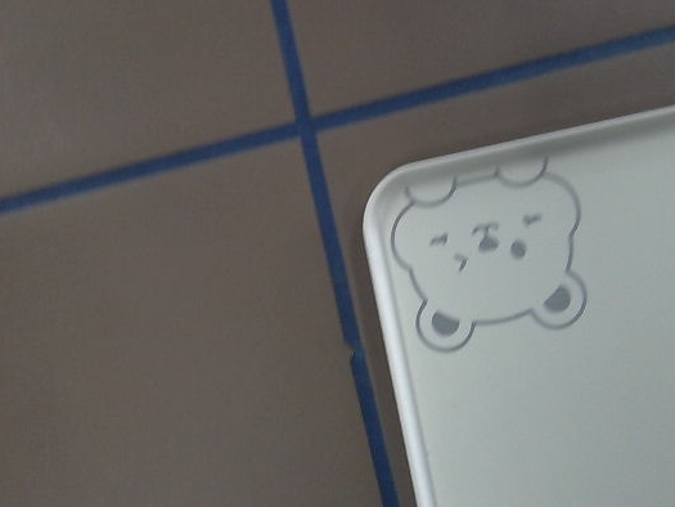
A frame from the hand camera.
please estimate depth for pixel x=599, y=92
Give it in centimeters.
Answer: It's roughly 35.7 cm from the lens.
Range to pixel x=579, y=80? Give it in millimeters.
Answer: 358 mm or so.
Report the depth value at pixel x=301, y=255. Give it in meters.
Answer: I'd estimate 0.370 m.
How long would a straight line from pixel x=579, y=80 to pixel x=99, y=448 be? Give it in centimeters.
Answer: The distance is about 37.2 cm.
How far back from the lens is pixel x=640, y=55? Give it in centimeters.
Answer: Its depth is about 35.5 cm.
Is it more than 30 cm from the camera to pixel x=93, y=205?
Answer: Yes.
